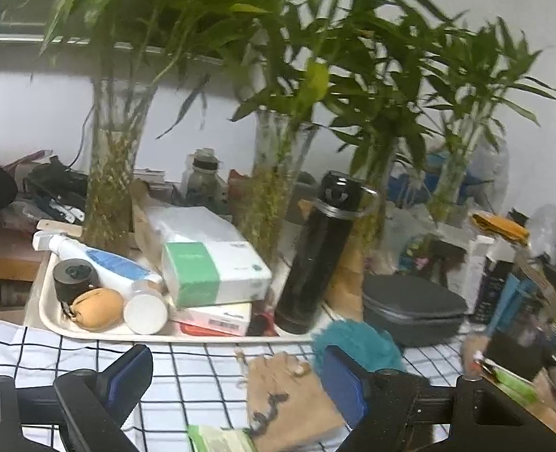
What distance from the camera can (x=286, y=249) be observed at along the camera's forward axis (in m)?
0.849

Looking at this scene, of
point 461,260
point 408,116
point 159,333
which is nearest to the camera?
point 159,333

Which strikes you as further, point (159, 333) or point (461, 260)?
point (461, 260)

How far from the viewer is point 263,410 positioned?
1.215 feet

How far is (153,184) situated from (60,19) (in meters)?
0.623

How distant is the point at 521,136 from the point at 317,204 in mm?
1315

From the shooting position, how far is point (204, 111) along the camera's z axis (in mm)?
1079

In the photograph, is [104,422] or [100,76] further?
[100,76]

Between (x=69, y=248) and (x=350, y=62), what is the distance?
54.2cm

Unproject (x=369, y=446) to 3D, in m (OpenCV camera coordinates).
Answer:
(0.019, 0.042, 0.064)

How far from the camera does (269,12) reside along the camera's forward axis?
42.5 cm

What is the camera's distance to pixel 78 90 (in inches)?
36.02

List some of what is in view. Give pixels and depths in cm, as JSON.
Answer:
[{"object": "tan pouch", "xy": [287, 406], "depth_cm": 36.7}, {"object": "green packet", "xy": [220, 439], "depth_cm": 31.5}, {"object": "pouf", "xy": [359, 339], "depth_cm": 42.8}]

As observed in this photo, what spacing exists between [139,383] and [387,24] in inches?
26.50

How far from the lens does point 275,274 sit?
687 millimetres

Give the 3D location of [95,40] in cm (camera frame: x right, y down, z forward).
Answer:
(-24.2, -26.5, 44.0)

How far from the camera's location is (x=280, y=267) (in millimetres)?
753

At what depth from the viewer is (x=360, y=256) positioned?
1.890 feet
